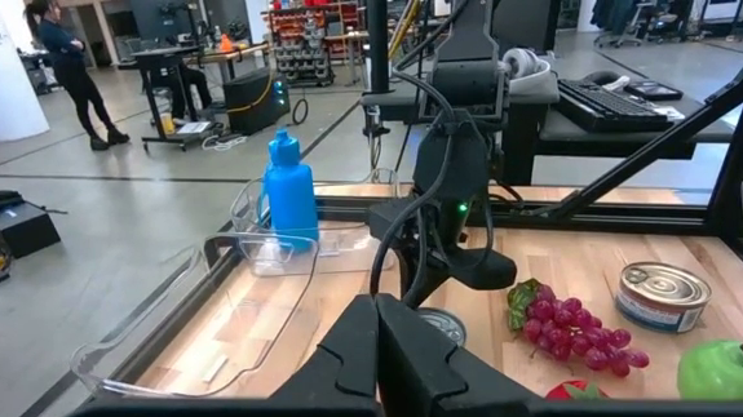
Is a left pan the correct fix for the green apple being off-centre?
no
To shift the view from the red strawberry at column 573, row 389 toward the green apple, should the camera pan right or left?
right
